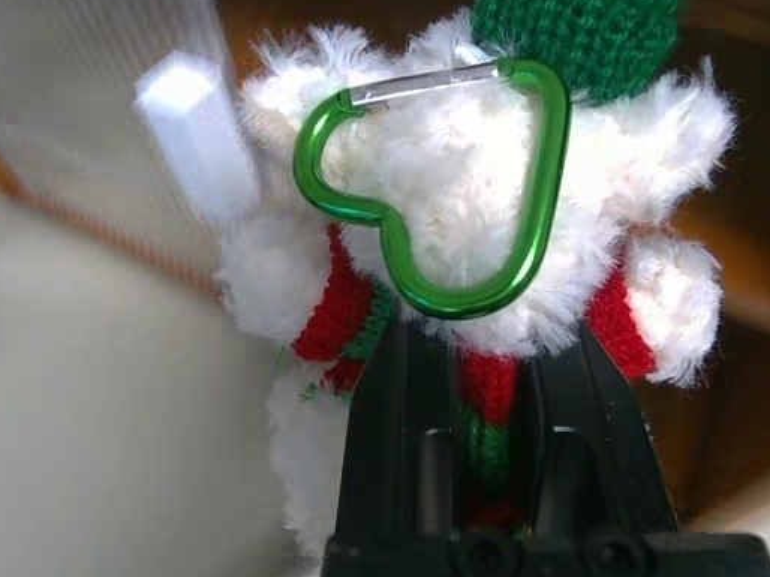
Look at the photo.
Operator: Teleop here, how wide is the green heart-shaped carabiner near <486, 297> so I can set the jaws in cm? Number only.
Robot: 3.2
